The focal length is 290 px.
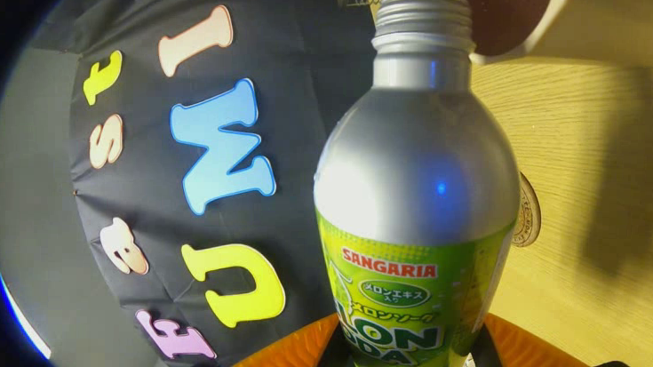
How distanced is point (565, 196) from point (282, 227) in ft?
2.23

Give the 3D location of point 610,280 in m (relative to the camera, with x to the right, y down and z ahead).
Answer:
(0.237, 0.097, 0.147)

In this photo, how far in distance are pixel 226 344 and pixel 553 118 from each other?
116.1 centimetres

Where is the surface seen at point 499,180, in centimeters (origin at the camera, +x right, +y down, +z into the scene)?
(4.5, -0.1, 6.6)

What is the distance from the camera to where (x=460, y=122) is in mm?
67

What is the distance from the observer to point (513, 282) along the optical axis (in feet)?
1.05

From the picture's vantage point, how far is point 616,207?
0.458 feet

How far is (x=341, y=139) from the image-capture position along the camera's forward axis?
8.0cm

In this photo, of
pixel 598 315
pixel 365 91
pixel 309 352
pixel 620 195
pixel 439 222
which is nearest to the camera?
pixel 439 222

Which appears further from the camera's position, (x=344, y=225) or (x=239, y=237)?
(x=239, y=237)

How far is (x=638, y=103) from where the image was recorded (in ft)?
0.32

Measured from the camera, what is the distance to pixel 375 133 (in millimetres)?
72

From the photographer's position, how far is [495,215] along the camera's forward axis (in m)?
0.07

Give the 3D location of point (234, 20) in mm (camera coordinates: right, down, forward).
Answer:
(-321, -550, 721)

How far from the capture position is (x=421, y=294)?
0.07m

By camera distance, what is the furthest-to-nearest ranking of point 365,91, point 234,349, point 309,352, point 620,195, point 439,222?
point 234,349
point 365,91
point 620,195
point 309,352
point 439,222

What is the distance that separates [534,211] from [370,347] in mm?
253

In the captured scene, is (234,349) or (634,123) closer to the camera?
(634,123)

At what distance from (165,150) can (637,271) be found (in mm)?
1033

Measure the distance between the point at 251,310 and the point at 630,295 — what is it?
0.93 metres

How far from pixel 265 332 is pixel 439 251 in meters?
0.97

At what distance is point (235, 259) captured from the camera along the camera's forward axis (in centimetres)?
81.0

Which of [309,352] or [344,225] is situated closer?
[344,225]
